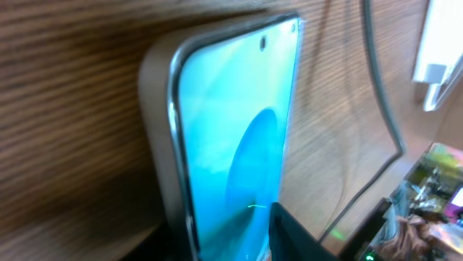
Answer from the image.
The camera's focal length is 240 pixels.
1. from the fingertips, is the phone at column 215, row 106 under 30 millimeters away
No.
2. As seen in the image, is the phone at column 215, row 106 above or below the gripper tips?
Above.
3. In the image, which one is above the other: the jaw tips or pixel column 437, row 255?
The jaw tips.
